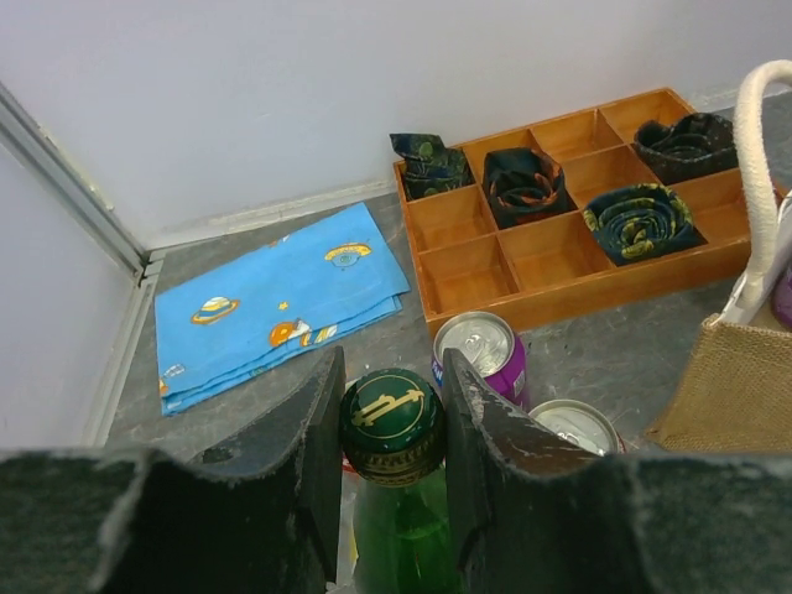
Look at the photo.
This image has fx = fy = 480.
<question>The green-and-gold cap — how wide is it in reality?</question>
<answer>1.9 cm</answer>
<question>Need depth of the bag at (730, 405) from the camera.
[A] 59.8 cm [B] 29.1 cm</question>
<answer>[B] 29.1 cm</answer>
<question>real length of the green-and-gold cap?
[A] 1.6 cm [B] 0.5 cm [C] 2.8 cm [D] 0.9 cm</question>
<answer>[C] 2.8 cm</answer>
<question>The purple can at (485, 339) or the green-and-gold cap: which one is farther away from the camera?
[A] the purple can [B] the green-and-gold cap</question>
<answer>[A] the purple can</answer>
